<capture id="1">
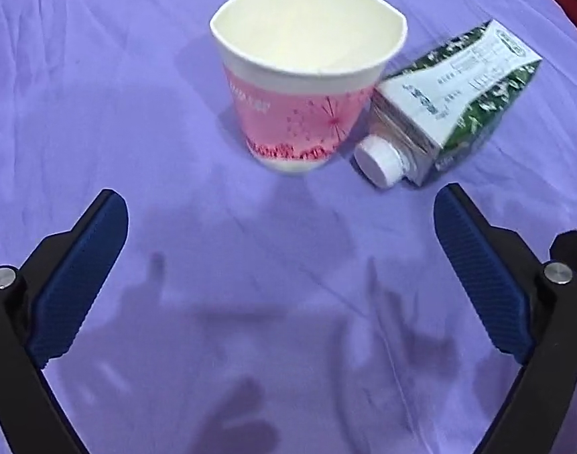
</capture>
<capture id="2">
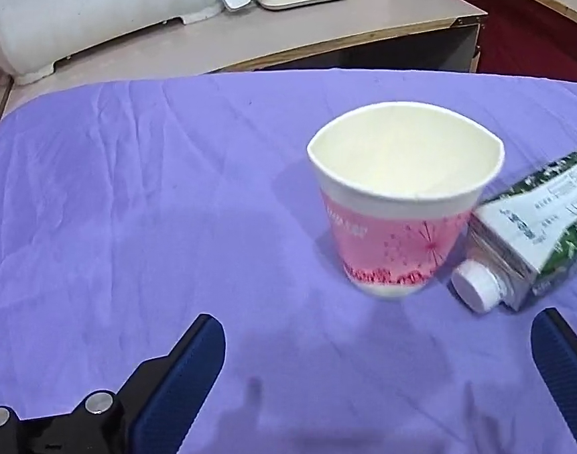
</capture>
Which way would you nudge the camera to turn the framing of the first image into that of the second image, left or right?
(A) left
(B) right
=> A
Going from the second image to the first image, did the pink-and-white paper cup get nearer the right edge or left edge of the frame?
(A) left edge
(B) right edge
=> A
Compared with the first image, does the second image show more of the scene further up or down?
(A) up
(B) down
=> A
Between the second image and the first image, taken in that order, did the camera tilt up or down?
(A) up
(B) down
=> B
